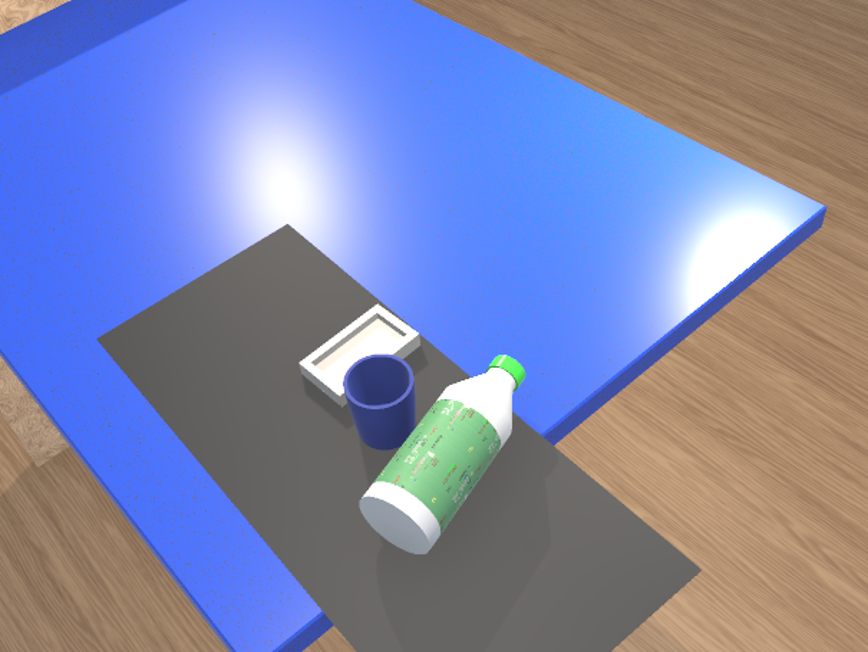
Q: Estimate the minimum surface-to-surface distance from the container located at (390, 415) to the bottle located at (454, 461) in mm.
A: 13
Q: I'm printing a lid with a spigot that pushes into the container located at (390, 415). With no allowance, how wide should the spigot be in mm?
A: 51
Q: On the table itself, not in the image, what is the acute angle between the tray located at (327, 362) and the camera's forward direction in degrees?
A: 50
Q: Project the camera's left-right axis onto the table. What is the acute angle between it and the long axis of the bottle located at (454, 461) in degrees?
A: 58
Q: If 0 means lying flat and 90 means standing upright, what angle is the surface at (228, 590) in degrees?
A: 0
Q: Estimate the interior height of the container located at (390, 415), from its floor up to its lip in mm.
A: 59
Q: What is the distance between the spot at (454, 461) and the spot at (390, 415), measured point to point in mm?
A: 72
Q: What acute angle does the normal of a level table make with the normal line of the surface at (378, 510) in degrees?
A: 90
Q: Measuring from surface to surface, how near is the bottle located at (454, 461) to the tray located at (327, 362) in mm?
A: 78
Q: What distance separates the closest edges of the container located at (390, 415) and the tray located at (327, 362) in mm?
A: 18
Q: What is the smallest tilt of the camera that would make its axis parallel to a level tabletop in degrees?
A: 48
